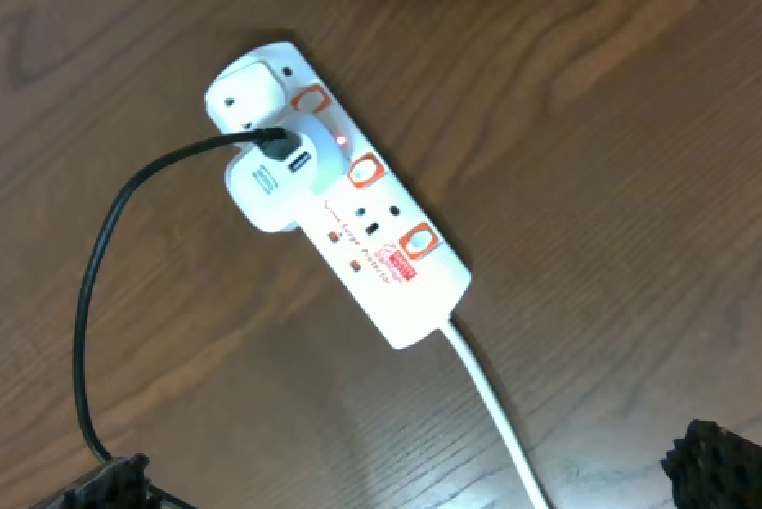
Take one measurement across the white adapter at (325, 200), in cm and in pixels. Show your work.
Actual size ~ 20.6 cm
Edges: (223, 70), (429, 333)
Apparent size = sqrt((429 - 223)**2 + (333 - 70)**2) = 334 px
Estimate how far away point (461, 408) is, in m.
0.35
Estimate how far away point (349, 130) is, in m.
0.33
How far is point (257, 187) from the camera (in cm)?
29.8
